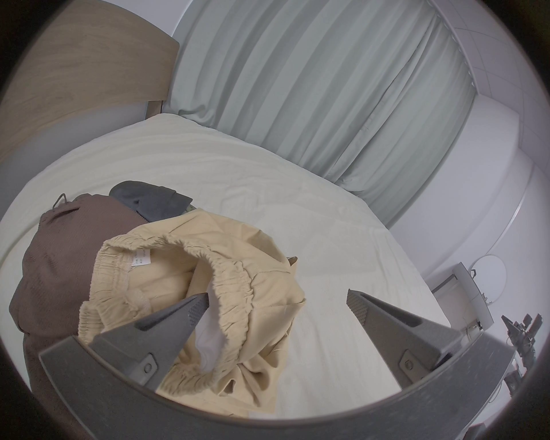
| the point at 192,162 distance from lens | 0.417 meters |
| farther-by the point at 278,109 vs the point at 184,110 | 0.164 meters |
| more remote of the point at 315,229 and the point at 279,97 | the point at 279,97 |
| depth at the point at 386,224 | 1.762 meters |
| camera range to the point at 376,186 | 1.377 meters |
